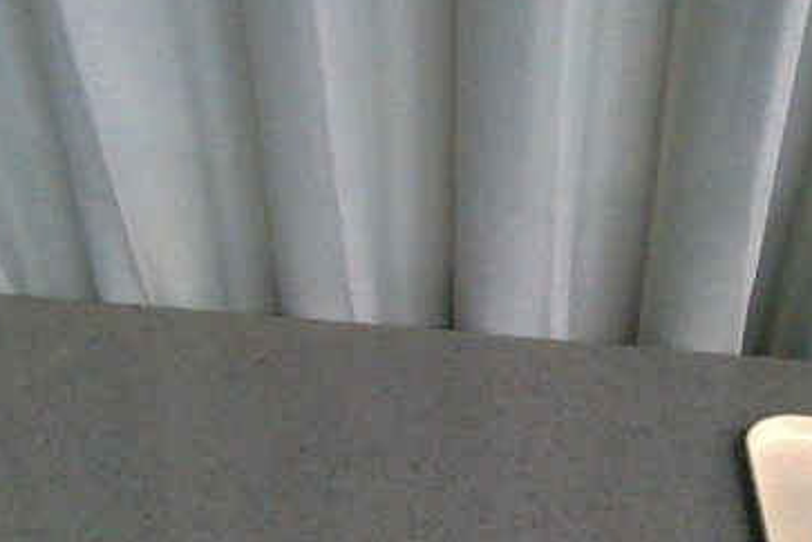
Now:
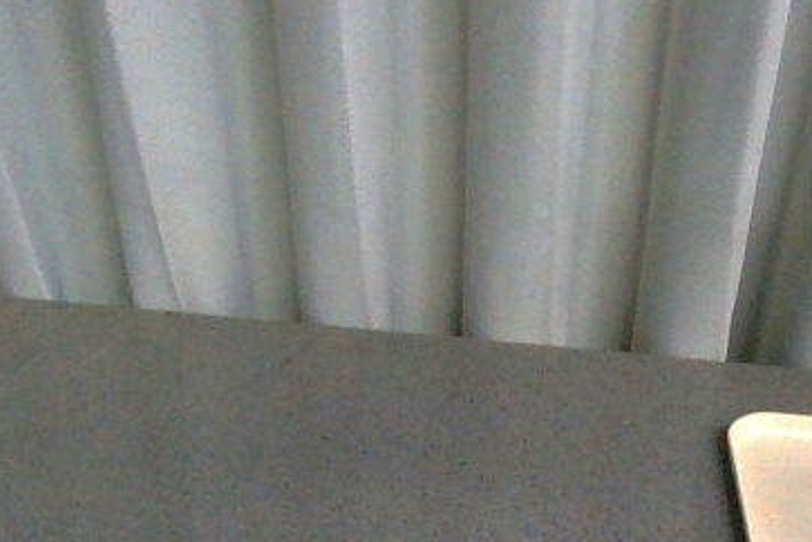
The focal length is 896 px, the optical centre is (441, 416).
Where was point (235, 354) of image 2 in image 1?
[209, 354]
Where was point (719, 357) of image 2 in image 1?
[734, 349]
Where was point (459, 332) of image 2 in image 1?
[451, 324]
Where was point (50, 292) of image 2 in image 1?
[8, 285]
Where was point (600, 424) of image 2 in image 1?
[605, 429]
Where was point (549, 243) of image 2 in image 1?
[547, 228]
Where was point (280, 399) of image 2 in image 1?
[256, 405]
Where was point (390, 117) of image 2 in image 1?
[371, 92]
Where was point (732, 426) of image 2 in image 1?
[750, 431]
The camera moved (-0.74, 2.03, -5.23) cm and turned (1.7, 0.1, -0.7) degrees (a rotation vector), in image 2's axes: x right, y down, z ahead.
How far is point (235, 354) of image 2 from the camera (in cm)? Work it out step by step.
Same point in image 1: (209, 354)
Lens distortion: small
Without the rotation = (209, 354) rotated by (-1.7, -0.1, 0.7) degrees = (208, 378)
Disparity in x = 208 − 235 = -27 px
Pixels from centre = 208 − 441 = -233 px
Depth = (focal length × move right − pixels from centre × move ahead) / disparity = (896 × (-0.74) − (-233) × (-5.23)) / (-27) = (-663.04 − 1218.59) / (-27) = -1881.63 / (-27) = 69.7 cm
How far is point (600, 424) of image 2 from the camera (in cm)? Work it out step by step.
Same point in image 1: (605, 429)
Lens distortion: small
Without the rotation = (605, 429) rotated by (-1.7, -0.1, 0.7) degrees = (603, 458)
Disparity in y = 458 − 424 = 34 px
Pixels from centre = 458 − 416 = 42 px
Depth = (focal length × move down − pixels from centre × move ahead) / disparity = (896 × 2.03 − 42 × (-5.23)) / 34 = (1818.88 − (-219.66)) / 34 = 2038.54 / 34 = 60.0 cm
